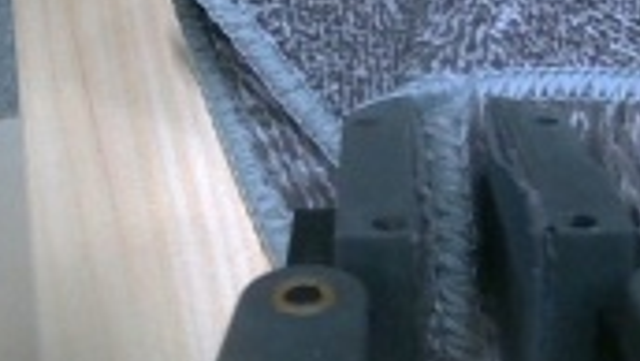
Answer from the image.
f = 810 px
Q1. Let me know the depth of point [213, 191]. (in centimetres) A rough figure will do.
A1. 15cm, roughly.

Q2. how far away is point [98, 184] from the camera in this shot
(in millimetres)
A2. Its depth is about 158mm.

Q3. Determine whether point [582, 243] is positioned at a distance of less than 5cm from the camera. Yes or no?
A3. No.

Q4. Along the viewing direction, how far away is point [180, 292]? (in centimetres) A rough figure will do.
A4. Approximately 14cm.

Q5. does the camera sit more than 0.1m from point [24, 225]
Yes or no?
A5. Yes.

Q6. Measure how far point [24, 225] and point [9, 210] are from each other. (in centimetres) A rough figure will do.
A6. Straight line: 1cm.

